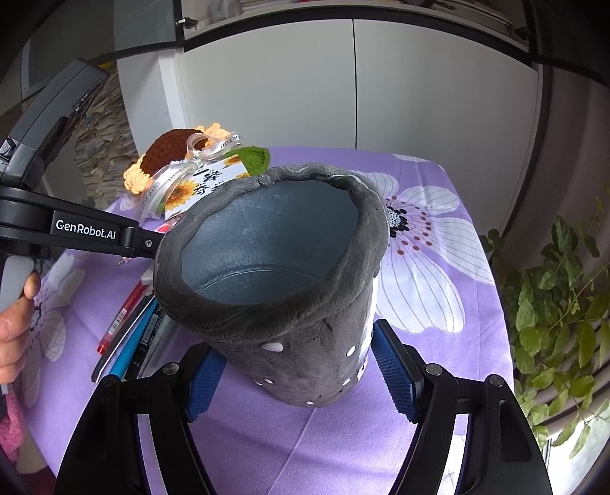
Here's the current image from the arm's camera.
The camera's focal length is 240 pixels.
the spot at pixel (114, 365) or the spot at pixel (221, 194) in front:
The spot at pixel (221, 194).
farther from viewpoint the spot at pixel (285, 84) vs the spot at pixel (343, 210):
The spot at pixel (285, 84).
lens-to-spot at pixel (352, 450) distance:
3.5 inches.
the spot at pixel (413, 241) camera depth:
7.9 inches.
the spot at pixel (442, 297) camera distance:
6.1 inches.
